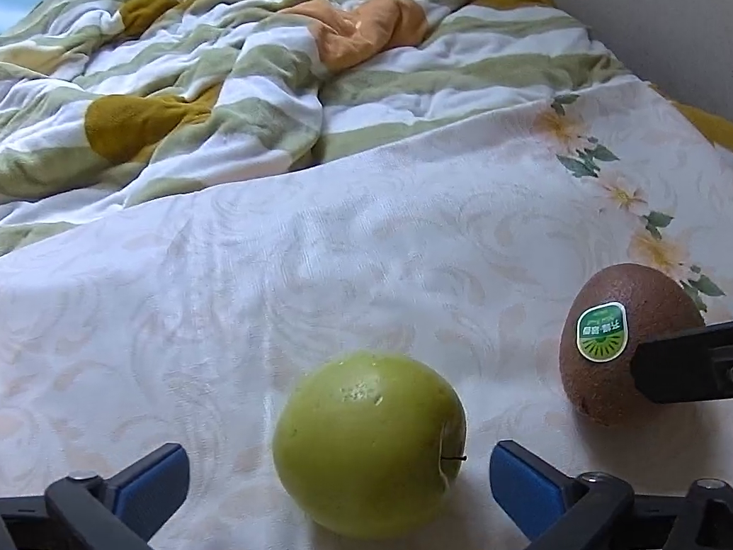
### Compared with 7cm, is the green apple narrower? Reply YES or NO.
YES

### Does sliding the green apple across to the white floral cloth @ x=269, y=273 bring it closer to the camera or take it farther from the camera?
Farther

### To get the white floral cloth @ x=269, y=273 to the green apple, which way does it have to go in the frame: down or up?
Down

